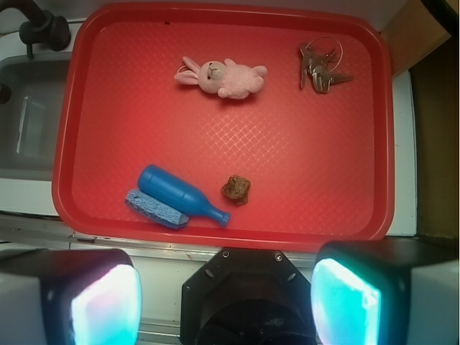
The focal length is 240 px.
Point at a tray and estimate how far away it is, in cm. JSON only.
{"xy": [316, 187], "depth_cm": 29.1}
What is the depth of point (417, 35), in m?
0.241
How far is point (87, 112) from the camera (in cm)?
30.2
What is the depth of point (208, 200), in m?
0.290
